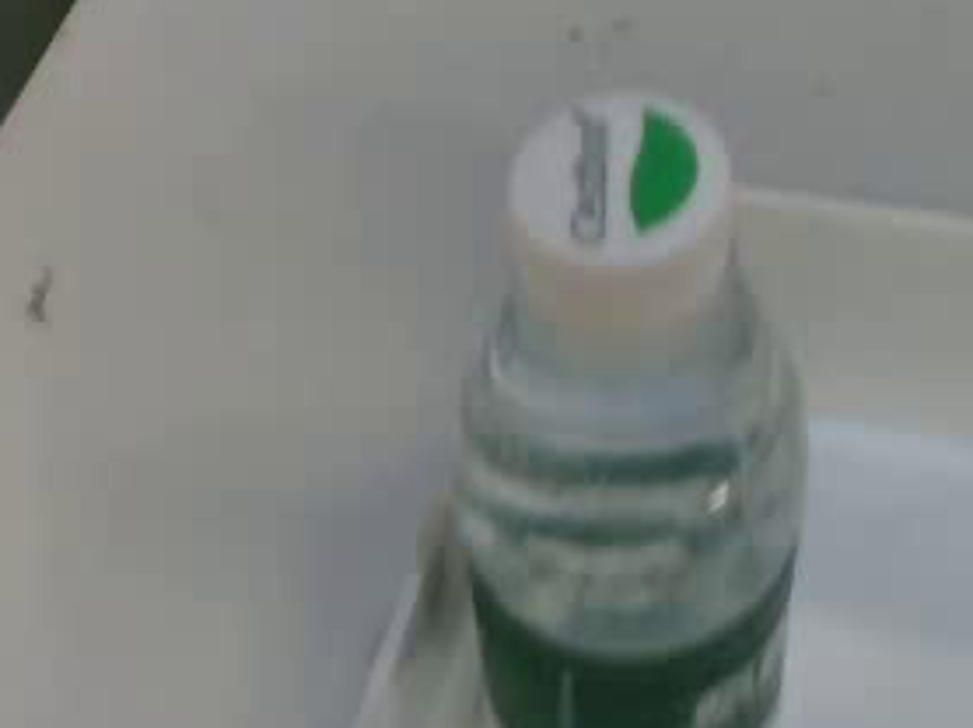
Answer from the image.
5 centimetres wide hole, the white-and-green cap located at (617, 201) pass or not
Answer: Yes.
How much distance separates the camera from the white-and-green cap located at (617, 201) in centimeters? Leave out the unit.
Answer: 30.6
